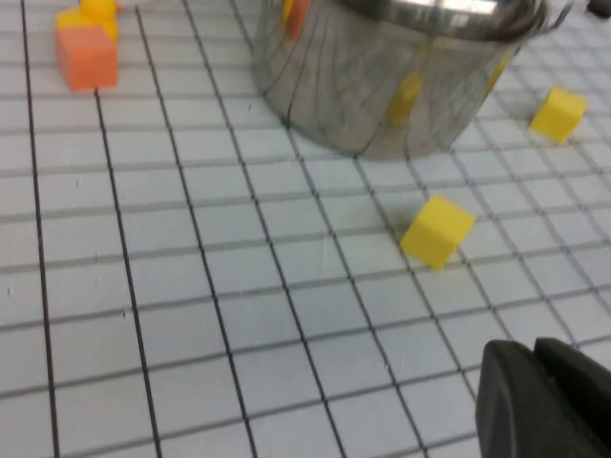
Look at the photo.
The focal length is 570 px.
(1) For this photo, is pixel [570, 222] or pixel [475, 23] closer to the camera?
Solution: pixel [475, 23]
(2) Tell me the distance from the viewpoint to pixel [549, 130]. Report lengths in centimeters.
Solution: 58.1
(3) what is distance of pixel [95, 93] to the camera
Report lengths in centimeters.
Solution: 47.5
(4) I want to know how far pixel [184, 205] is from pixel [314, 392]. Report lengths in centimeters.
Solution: 16.5
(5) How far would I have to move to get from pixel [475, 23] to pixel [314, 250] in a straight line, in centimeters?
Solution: 20.4
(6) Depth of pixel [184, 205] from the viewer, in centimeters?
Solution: 41.9
